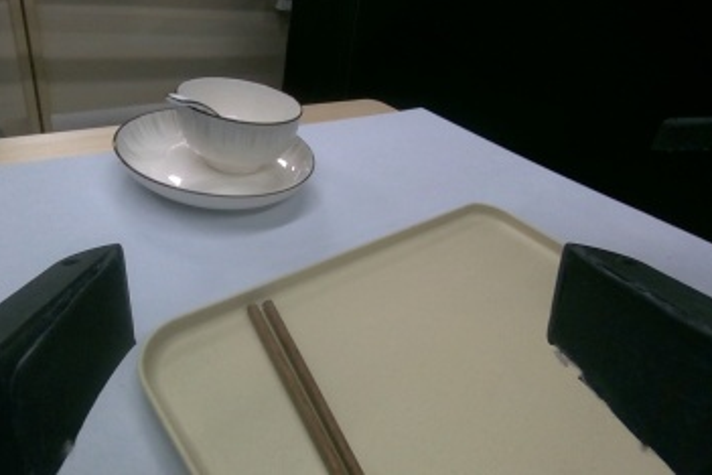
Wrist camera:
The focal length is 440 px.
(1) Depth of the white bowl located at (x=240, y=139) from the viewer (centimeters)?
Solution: 36.5 centimeters
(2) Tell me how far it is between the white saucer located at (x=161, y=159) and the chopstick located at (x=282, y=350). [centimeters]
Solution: 23.5 centimeters
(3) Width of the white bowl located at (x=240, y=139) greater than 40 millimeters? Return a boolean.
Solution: true
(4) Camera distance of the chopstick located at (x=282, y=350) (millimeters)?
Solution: 262 millimeters
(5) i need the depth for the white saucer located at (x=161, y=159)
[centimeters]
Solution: 41.2 centimeters
